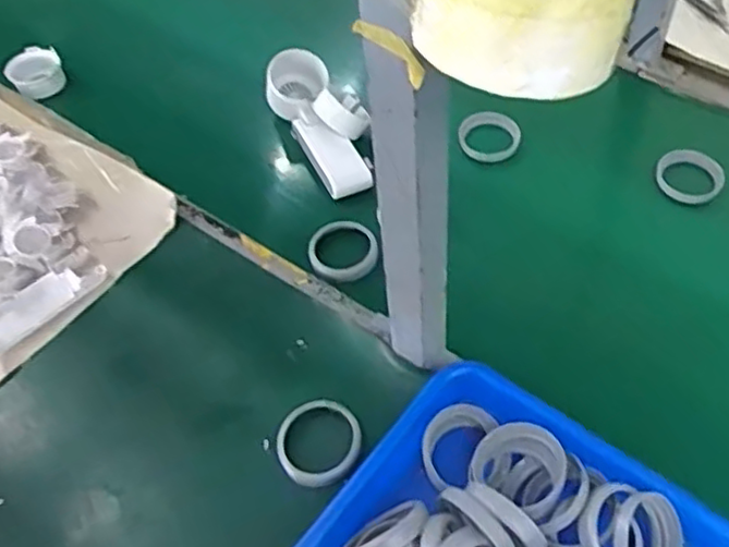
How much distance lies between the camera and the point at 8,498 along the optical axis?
55.8 centimetres

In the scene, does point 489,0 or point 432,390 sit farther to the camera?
point 432,390

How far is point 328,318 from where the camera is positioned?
59.4 cm

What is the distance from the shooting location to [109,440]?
0.58m

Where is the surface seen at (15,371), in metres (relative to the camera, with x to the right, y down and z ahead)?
(-0.275, 0.076, 0.607)

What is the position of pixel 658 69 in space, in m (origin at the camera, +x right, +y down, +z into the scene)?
(0.322, -0.223, 0.753)

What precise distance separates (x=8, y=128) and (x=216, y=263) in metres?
0.30

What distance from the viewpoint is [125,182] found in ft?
2.37

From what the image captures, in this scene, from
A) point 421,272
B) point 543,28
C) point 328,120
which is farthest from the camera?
point 328,120

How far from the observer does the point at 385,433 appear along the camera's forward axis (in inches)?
19.88

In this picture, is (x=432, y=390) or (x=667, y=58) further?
(x=667, y=58)

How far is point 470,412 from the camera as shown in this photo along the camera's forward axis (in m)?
0.51

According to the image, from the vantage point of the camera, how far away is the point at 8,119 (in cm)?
80.3

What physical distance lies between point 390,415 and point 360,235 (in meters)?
0.19

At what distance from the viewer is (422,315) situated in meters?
0.49

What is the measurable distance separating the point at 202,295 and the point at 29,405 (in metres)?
0.15

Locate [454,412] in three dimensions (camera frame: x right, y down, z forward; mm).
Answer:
(64, 96, 504)

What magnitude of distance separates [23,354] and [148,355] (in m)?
0.10

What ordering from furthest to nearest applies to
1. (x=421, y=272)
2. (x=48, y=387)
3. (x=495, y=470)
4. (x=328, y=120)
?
(x=328, y=120)
(x=48, y=387)
(x=495, y=470)
(x=421, y=272)

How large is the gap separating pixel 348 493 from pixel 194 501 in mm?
121

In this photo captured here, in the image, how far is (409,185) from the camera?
15.00 inches

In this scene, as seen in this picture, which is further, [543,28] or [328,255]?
[328,255]

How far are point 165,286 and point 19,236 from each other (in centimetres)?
13.3
